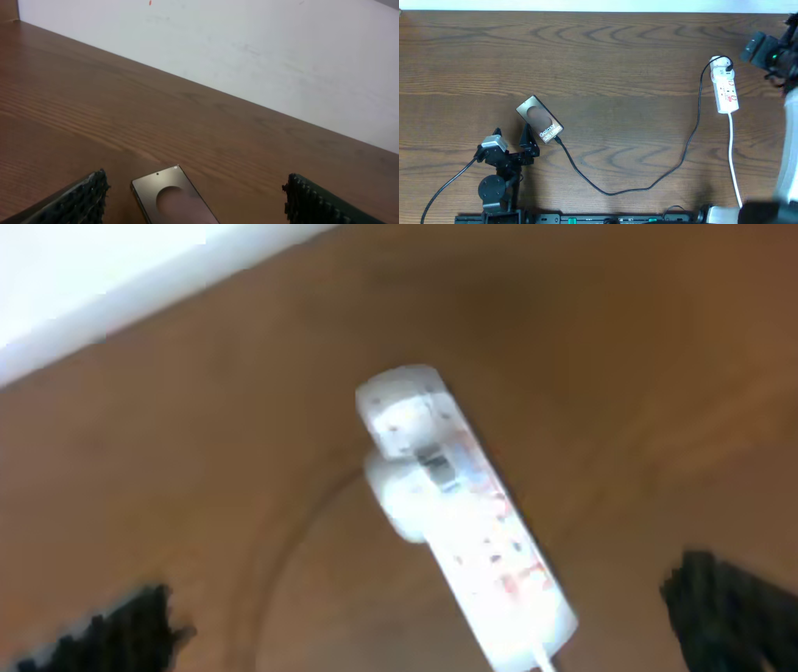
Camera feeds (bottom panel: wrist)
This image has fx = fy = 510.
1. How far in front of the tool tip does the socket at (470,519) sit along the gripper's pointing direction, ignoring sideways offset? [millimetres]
225 mm
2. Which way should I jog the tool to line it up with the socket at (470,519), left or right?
right
